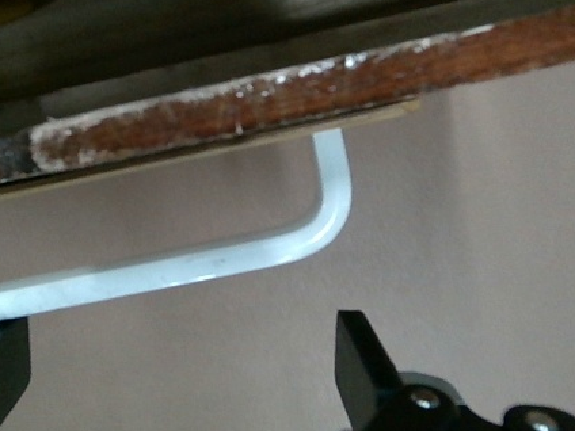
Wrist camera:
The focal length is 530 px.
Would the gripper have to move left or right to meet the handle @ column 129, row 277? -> Left
